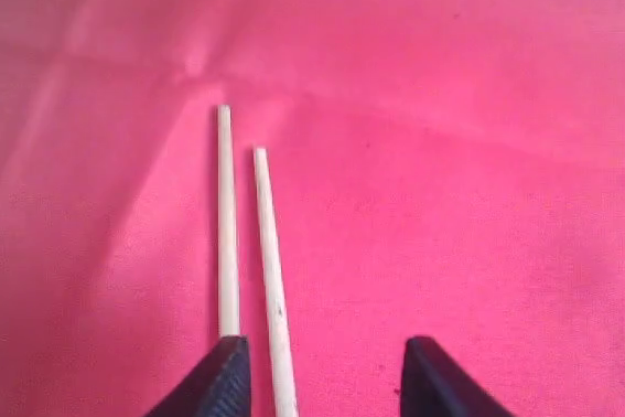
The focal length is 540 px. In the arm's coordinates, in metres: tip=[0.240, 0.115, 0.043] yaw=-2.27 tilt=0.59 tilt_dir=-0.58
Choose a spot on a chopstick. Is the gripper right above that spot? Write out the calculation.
Chopstick: at (280, 355)
Going straight down, the gripper lands at: (338, 369)
Gap right in the picture ≈ -0.019 m
Gap up in the picture ≈ 0.004 m
Picture right, in the arm's axes = (cos(yaw), sin(yaw)) = (cos(-2.27), sin(-2.27)) = (-0.644, -0.765)
Picture up, in the arm's axes = (-sin(yaw), cos(yaw)) = (0.765, -0.644)
Move = gap right × picture right + gap up × picture up = -0.019 × (-0.644, -0.765) + 0.004 × (0.765, -0.644) = (0.015, 0.012) m
New position = tip + move = (0.240, 0.115) + (0.015, 0.012) = (0.255, 0.127) m
Distance to move = √(0.015² + 0.012²) = 0.019 m
Lined up (within 0.02 m)? 0.019 < 0.02, so yes
